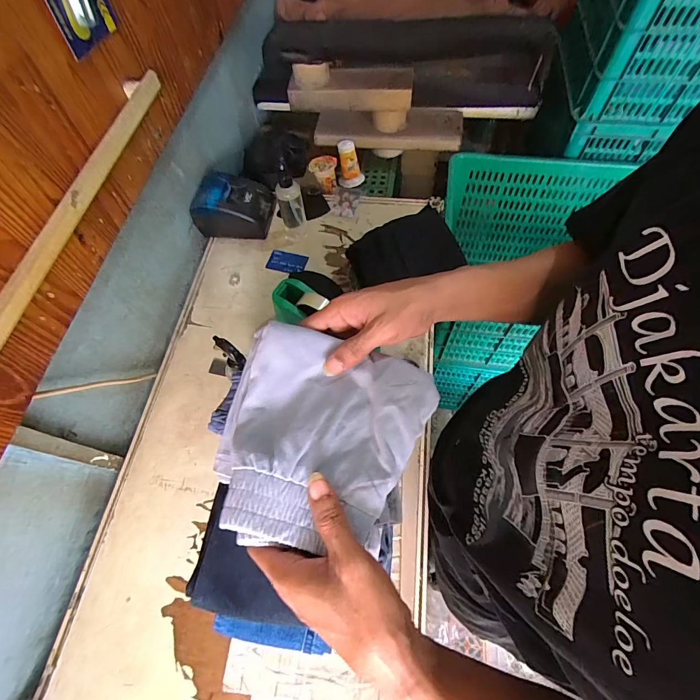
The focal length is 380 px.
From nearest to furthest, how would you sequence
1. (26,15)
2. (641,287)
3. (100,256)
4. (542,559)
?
(641,287) < (542,559) < (26,15) < (100,256)

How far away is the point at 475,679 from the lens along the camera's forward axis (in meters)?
0.25

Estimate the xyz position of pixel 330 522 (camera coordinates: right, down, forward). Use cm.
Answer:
(-1.3, 11.8, 25.8)

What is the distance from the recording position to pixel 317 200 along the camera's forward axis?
88.3cm

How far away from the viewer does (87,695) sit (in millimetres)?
490

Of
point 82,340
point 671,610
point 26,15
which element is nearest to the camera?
point 671,610

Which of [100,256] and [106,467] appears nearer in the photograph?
[100,256]

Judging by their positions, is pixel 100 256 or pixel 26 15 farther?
pixel 100 256

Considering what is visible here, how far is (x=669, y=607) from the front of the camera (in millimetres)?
157

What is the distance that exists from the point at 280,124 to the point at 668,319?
1.23m

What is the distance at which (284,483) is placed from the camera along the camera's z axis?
0.28m

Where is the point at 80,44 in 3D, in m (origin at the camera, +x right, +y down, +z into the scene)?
(-0.312, -0.354, 0.438)

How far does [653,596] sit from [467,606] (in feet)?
1.16

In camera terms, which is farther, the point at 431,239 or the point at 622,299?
the point at 431,239

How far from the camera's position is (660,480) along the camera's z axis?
0.18 meters

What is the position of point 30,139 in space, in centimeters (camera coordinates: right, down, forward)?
(-33.1, -21.8, 39.1)

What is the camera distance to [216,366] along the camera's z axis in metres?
0.70

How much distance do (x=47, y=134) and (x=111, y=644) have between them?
64.4cm

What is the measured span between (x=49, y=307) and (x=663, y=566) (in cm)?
55.8

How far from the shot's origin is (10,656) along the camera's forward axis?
0.49 meters

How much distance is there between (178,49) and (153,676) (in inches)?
36.55

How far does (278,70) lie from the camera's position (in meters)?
1.06

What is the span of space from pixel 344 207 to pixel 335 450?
0.71 metres
